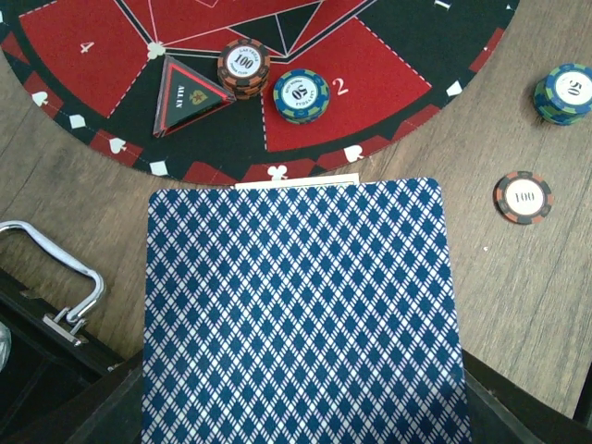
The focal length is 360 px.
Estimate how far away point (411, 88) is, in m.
0.282
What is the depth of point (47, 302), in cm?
27.2
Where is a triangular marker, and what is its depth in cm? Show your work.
Location: (190, 96)
Edge pixels: (159, 95), (225, 105)
Size in the image = sqrt((225 - 159)^2 + (105 - 95)^2) = 67 px
True size: about 5.3 cm
Depth = focal length * true size / size in the image = 360 * 5.3 / 67 = 28.5 cm
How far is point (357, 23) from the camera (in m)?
0.295
